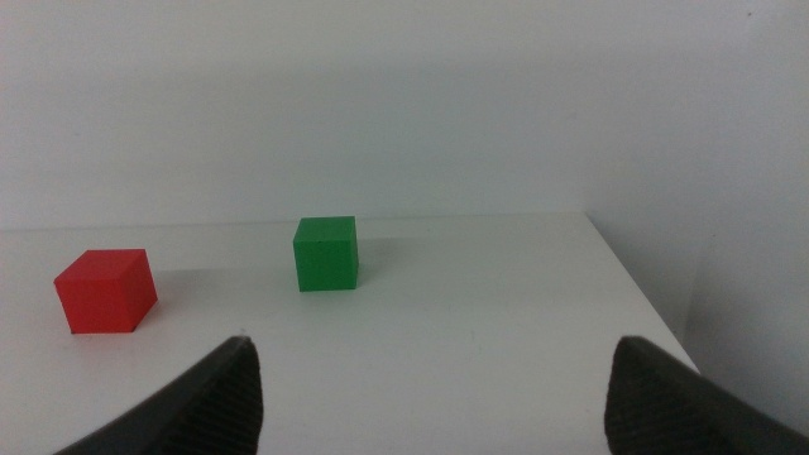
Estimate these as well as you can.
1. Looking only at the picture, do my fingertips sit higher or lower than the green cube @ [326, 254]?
lower
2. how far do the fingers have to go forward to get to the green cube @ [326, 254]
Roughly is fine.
approximately 36cm
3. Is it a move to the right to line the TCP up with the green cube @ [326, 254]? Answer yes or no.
no
